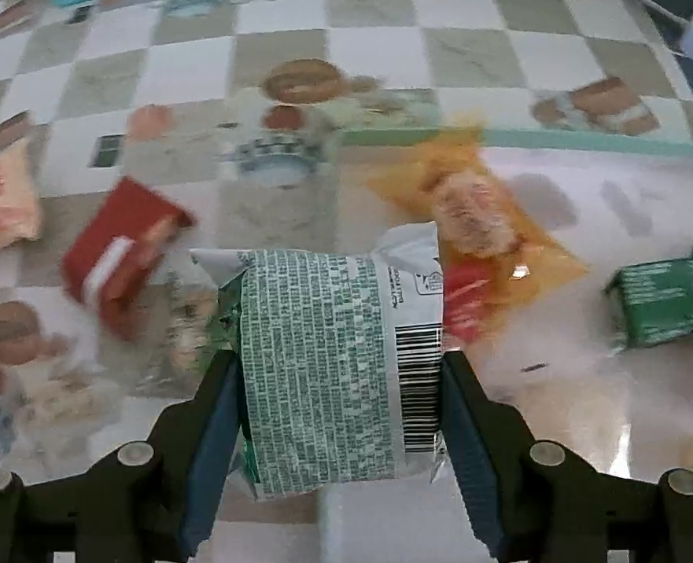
The spot at 525,339 appears at a camera distance of 0.235 m.
The spot at 196,329 appears at a camera distance of 0.221 m.
The spot at 408,11 appears at a camera distance of 0.316 m.
The yellow packet at pixel 476,211 appears at a camera distance of 0.207 m.
The red box at pixel 122,254 appears at a camera distance of 0.229 m.
